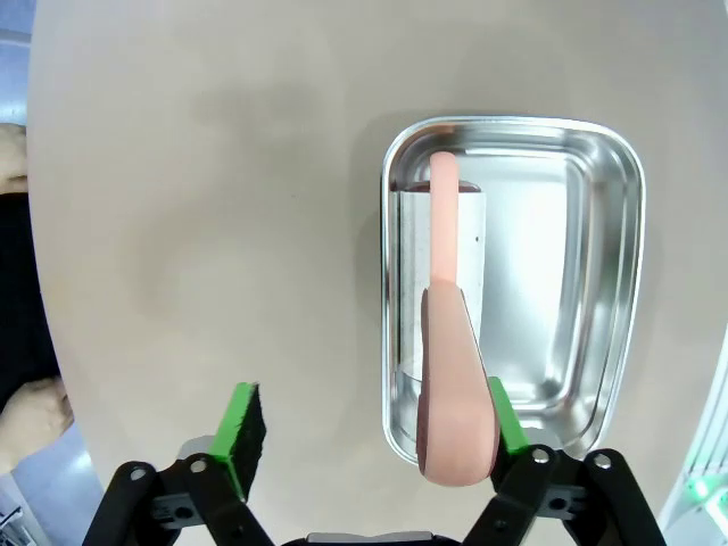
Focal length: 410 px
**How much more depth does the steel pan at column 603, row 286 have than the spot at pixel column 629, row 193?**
Approx. 1.3 inches

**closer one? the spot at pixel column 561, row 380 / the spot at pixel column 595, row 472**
The spot at pixel column 595, row 472

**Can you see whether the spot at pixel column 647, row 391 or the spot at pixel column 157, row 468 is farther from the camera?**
The spot at pixel column 157, row 468

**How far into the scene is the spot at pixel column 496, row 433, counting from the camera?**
Approx. 4.2 inches

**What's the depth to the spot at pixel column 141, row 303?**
Approx. 11.7 inches

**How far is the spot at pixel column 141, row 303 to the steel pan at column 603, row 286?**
Approx. 12.7 inches

